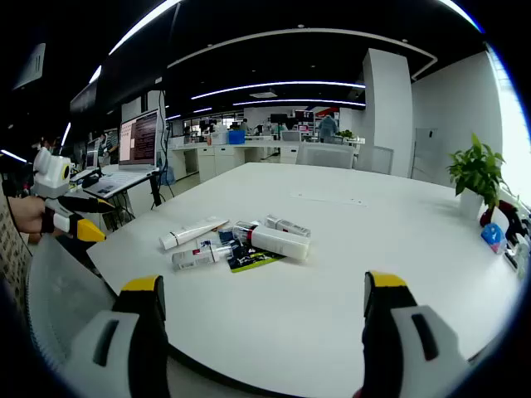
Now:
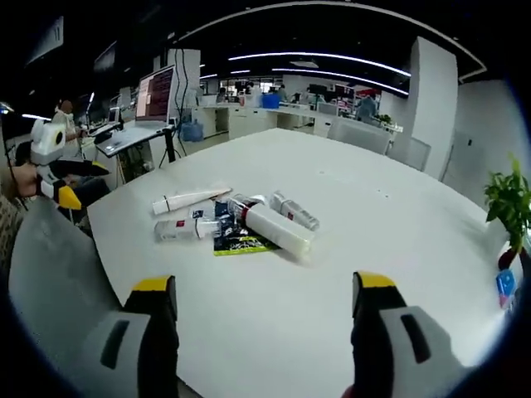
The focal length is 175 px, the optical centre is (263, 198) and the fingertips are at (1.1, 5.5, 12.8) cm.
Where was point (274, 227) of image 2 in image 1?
[277, 240]
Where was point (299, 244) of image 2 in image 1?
[301, 249]
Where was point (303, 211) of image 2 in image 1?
[294, 225]
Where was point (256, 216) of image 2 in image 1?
[260, 236]
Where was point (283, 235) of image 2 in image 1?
[286, 246]
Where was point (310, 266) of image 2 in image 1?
[313, 265]
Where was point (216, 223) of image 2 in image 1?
[228, 247]
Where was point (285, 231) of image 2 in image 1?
[288, 242]
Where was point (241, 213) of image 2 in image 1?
[246, 236]
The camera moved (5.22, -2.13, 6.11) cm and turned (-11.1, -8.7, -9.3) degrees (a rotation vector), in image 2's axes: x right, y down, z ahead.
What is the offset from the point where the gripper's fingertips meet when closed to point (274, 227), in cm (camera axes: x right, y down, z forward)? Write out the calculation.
Same point in image 1: (277, 240)
Lens distortion: small
With the camera's turn undone = (277, 240) rotated by (11.1, 8.7, 9.3) degrees = (299, 210)
Parallax in x = 299 - 274 = 25 px
Pixels from centre = 299 - 263 = 36 px
Depth = (focal length * move right - pixels from centre * move ahead) / parallax = (175 * 5.22 - 36 * 6.11) / 25 = (913.5 - 219.96) / 25 = 693.54 / 25 = 27.7 cm
Right of the camera = (x - centre x) * depth / focal length = (274 - 263) * 27.7 / 175 = 1.7 cm
Down from the camera = (y - centre y) * depth / focal length = (227 - 198) * 27.7 / 175 = 4.6 cm
From the fingertips = (right, down, depth) - fingertips = (1.7, 4.6, 27.7) - (1.1, 5.5, 12.8) = (0.6, -0.9, 14.9) cm
Is that point where the fingertips would close? no
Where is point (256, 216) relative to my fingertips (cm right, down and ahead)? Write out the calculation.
Same point in image 1: (260, 236)
Lens distortion: small
With the camera's turn undone = (260, 236) rotated by (11.1, 8.7, 9.3) degrees = (283, 203)
Parallax in x = 283 - 256 = 27 px
Pixels from centre = 283 - 263 = 20 px
Depth = (focal length * move right - pixels from centre * move ahead) / parallax = (175 * 5.22 - 20 * 6.11) / 27 = (913.5 - 122.2) / 27 = 791.3 / 27 = 29.3 cm
Right of the camera = (x - centre x) * depth / focal length = (256 - 263) * 29.3 / 175 = -1.2 cm
Down from the camera = (y - centre y) * depth / focal length = (216 - 198) * 29.3 / 175 = 3.0 cm
From the fingertips = (right, down, depth) - fingertips = (-1.2, 3.0, 29.3) - (1.1, 5.5, 12.8) = (-2.3, -2.5, 16.5) cm
Is that point where the fingertips would close? no
